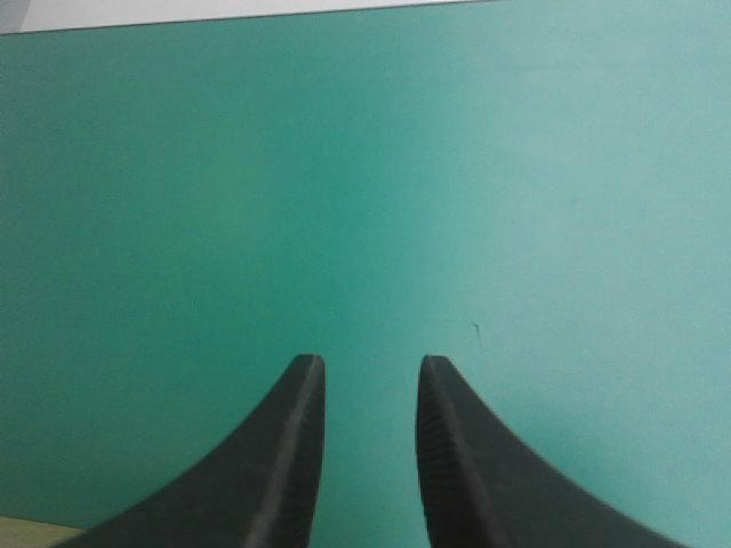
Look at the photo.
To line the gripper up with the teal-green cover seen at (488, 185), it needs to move 0.07 meters to the right.
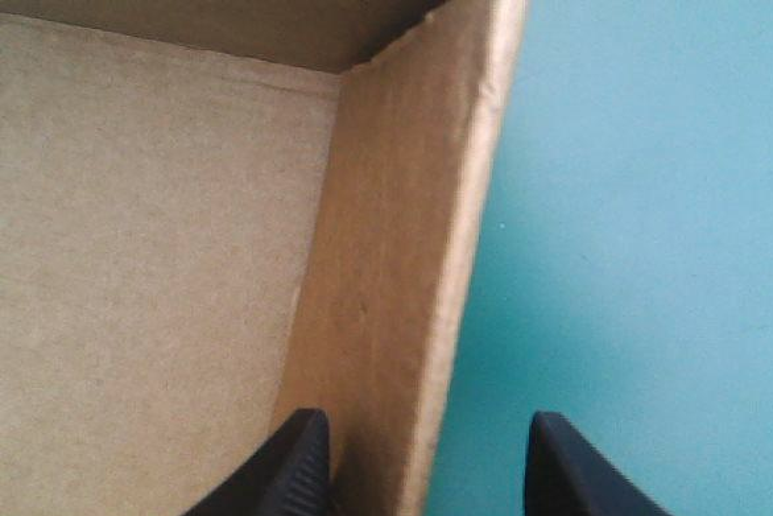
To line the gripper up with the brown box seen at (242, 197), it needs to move 0.05 meters to the left.
